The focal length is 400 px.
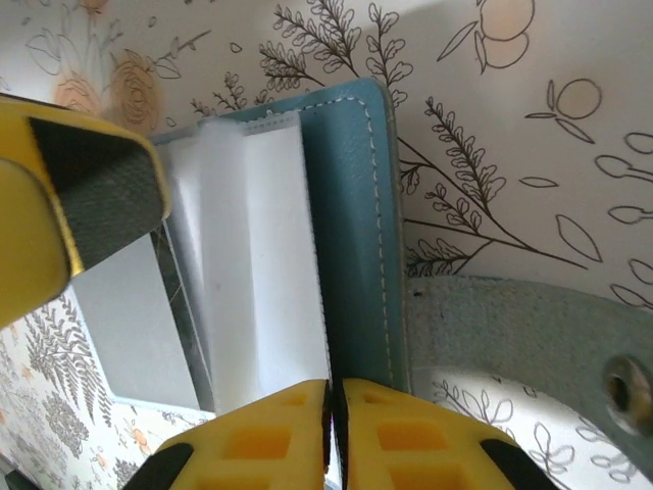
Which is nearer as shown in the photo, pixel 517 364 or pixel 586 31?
pixel 586 31

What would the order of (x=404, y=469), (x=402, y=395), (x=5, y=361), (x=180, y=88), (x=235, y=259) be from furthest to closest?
1. (x=5, y=361)
2. (x=180, y=88)
3. (x=235, y=259)
4. (x=402, y=395)
5. (x=404, y=469)

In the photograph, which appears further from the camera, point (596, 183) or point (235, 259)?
point (235, 259)

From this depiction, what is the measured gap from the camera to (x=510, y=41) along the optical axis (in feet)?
0.241

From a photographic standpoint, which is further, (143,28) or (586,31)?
(143,28)

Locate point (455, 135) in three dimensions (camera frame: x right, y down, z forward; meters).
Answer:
(0.027, -0.023, 0.084)

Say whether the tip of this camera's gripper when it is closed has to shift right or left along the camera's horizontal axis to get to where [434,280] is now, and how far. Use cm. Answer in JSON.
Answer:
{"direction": "right", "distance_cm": 2.4}

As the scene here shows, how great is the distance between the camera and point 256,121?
92mm

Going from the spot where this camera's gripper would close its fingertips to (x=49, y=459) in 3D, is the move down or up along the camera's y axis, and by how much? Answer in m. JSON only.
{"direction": "down", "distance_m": 0.151}

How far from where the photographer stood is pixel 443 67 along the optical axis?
0.266 feet

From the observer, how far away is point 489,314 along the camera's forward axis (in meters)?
0.088

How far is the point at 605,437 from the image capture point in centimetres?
8.4

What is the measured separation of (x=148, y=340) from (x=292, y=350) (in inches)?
2.82

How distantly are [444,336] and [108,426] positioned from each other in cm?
23.7

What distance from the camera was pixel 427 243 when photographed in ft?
0.309

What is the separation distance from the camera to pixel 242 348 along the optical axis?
0.110 meters

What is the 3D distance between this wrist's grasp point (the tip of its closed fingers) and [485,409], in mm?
38

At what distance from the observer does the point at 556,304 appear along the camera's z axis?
0.080 m

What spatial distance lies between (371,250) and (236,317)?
46 mm

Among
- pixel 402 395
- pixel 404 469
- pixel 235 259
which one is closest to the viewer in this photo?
pixel 404 469

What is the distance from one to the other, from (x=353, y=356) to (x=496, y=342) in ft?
0.105

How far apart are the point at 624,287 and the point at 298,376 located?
0.071 m

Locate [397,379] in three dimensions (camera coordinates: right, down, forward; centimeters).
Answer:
(1.5, 2.9, 8.6)

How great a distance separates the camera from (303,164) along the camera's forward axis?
85mm

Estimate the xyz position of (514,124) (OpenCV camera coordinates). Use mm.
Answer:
(36, -23, 77)

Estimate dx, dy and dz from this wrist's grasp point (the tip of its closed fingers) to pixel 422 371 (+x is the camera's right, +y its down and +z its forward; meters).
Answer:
(0.023, -0.002, 0.012)

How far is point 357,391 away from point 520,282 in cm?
4.1
